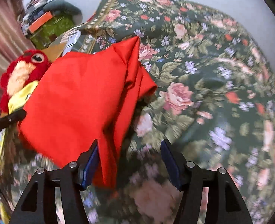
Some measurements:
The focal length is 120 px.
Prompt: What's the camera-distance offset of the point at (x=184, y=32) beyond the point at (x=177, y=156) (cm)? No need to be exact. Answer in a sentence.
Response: The point at (x=184, y=32) is farther by 15 cm.

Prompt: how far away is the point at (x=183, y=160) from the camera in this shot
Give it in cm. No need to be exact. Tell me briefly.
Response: Approximately 8 cm.

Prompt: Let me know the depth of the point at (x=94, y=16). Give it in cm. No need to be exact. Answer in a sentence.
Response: The point at (x=94, y=16) sits about 24 cm away.

